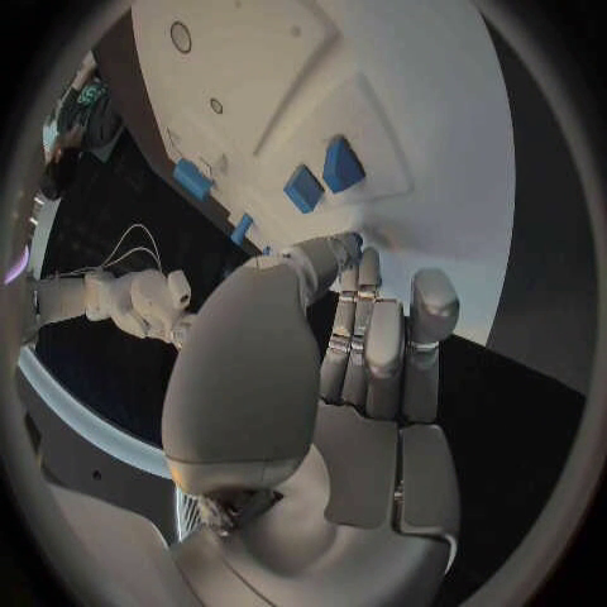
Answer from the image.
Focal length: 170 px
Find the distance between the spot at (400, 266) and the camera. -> Looks like 13.1 cm.
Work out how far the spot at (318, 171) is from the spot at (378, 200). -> Looks like 4.1 cm.
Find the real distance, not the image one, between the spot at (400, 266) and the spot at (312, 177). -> About 9.0 cm, straight-line.
